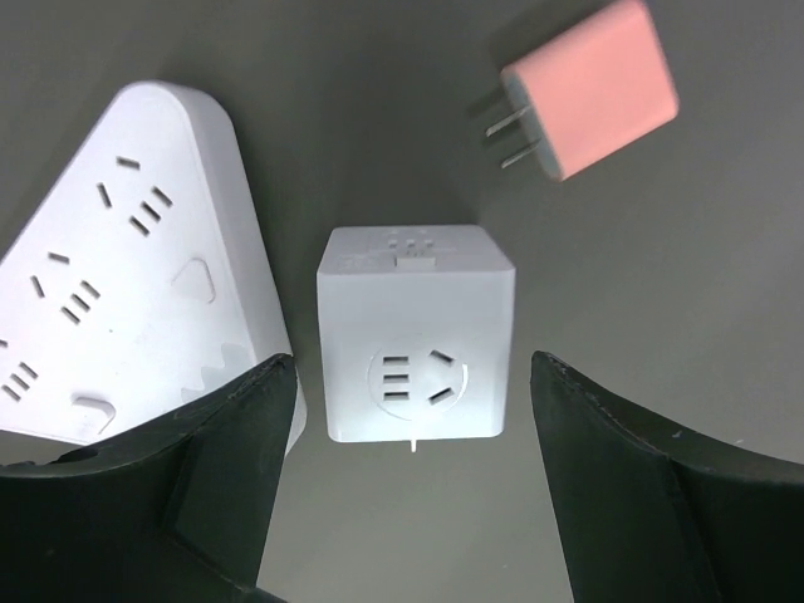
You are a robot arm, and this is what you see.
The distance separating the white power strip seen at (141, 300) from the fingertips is 91 mm.
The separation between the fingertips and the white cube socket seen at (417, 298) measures 22 mm.
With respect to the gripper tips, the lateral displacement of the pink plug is 57 mm right.
